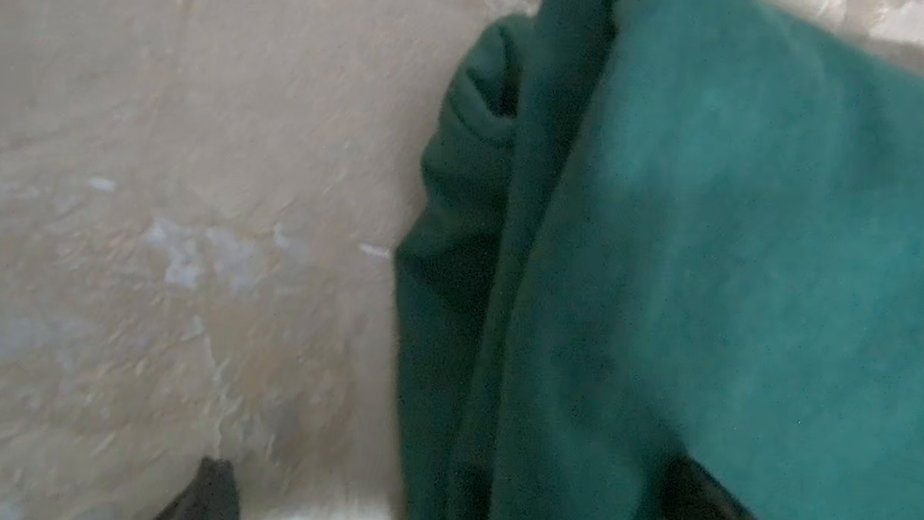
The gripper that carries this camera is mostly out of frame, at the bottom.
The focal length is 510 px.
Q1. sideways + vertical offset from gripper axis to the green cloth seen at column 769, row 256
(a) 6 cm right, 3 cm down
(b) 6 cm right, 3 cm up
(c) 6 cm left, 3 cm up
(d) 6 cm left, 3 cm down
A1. (b)

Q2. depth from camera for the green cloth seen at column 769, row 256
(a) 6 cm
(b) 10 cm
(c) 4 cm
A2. (b)

